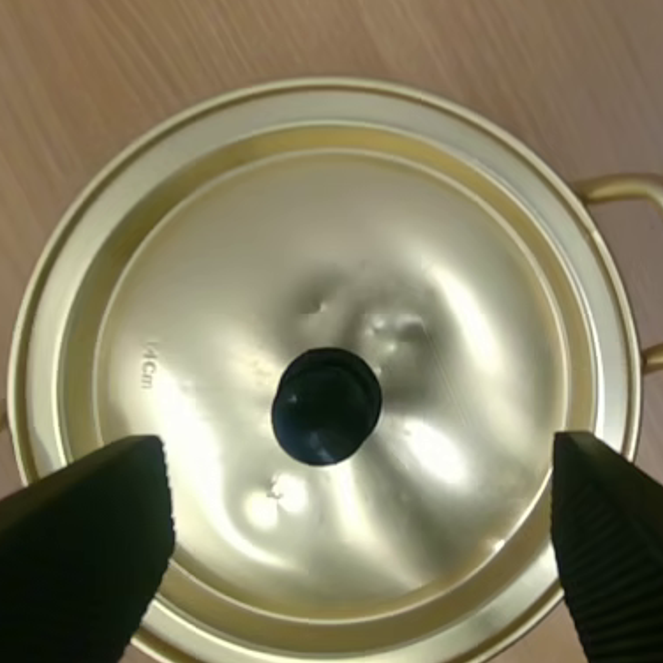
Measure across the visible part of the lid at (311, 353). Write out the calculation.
Physical span ≈ 16.7 cm
Endpoints: (159, 129), (508, 642)
Apparent span = √((508 - 159)² + (642 - 129)²) = 620 px
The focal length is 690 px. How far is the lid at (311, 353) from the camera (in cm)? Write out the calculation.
Distance from the camera = focal length × physical span / apparent span = 690 × 16.7 / 620 = 18.6 cm
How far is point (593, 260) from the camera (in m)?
0.187
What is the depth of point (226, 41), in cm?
24.8
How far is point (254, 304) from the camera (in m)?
0.186
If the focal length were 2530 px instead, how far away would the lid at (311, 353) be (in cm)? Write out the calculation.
Distance from the camera = focal length × physical span / apparent span = 2530 × 16.7 / 620 = 68.1 cm
